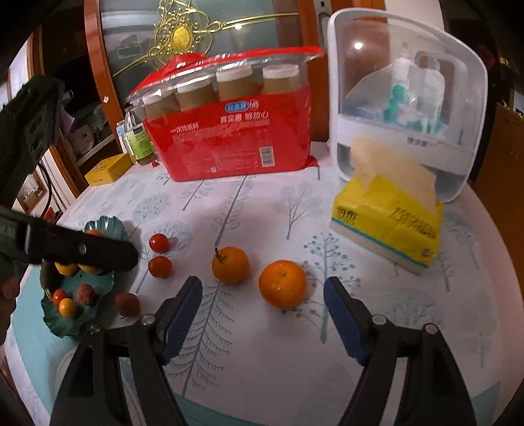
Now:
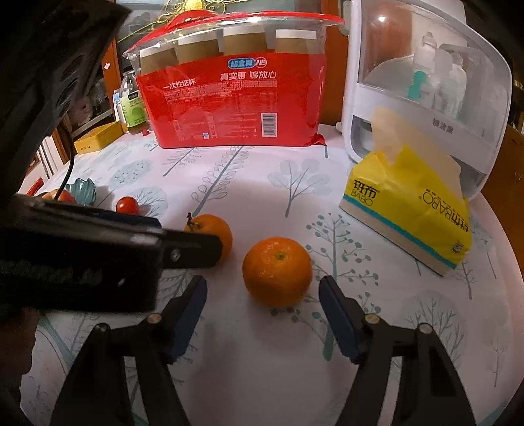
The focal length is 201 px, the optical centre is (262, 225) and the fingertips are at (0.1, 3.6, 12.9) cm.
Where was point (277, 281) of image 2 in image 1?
[283, 291]
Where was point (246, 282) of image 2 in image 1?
[262, 293]
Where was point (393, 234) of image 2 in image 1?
[373, 245]
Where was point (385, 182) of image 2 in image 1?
[361, 206]
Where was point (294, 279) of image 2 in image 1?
[294, 288]
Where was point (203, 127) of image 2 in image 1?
[210, 163]
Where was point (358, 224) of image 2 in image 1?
[345, 240]
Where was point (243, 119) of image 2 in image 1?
[244, 154]
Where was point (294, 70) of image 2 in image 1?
[283, 108]
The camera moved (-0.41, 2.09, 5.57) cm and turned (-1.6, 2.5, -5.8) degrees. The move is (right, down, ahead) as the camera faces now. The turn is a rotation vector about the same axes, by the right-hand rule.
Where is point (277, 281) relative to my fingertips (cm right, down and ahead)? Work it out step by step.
In image 1: (283, 291)
Lens distortion: small
With the camera's turn undone = (283, 291) rotated by (1.6, -2.5, 5.8) degrees = (268, 286)
Shift in x = 268 − 277 = -9 px, too small to triangulate
Depth by eye ≈ 11.0 cm
Right of the camera = (x − centre x) × depth / focal length = (277 − 262) × 11.0 / 201 = 0.8 cm
Down from the camera = (y − centre y) × depth / focal length = (281 − 225) × 11.0 / 201 = 3.1 cm
From the fingertips = (right, down, depth) − fingertips = (0.8, 3.1, 11.0) − (0.1, 3.6, 12.9) = (0.7, -0.5, -1.9) cm
Would closing now pinch that exact spot? yes
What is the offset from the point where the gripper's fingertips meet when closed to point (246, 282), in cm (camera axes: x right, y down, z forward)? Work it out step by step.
In image 1: (262, 293)
Lens distortion: small
With the camera's turn undone = (262, 293) rotated by (1.6, -2.5, 5.8) degrees = (247, 286)
Shift in y = 286 − 282 = 4 px, too small to triangulate
Depth by eye ≈ 12.2 cm
Right of the camera = (x − centre x) × depth / focal length = (246 − 262) × 12.2 / 201 = -1.0 cm
Down from the camera = (y − centre y) × depth / focal length = (282 − 225) × 12.2 / 201 = 3.5 cm
From the fingertips = (right, down, depth) − fingertips = (-1.0, 3.5, 12.2) − (0.1, 3.6, 12.9) = (-1.1, -0.1, -0.7) cm
Would closing now pinch that exact spot? yes
